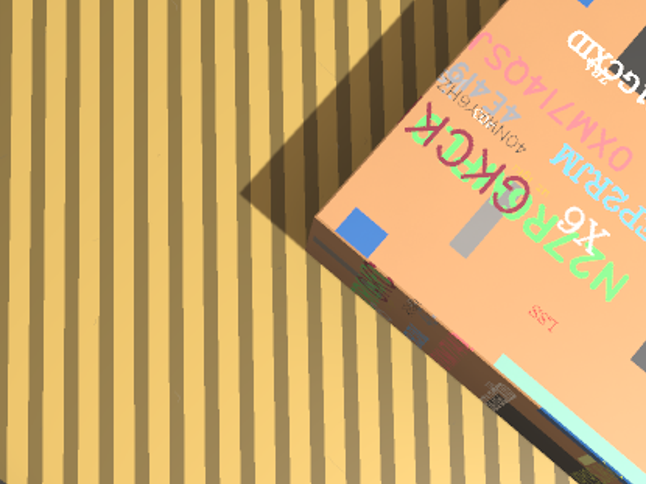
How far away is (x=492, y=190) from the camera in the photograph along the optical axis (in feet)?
2.09

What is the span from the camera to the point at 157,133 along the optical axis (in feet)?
2.29

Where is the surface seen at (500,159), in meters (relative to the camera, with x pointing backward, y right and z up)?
(-0.639, 0.067, 0.031)

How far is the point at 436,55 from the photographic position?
712 millimetres

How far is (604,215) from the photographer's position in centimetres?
63.7

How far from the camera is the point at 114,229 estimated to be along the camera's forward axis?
687mm

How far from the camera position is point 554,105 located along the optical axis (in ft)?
2.12

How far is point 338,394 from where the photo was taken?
0.68 meters

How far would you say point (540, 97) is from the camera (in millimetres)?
646

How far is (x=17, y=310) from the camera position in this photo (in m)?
0.68
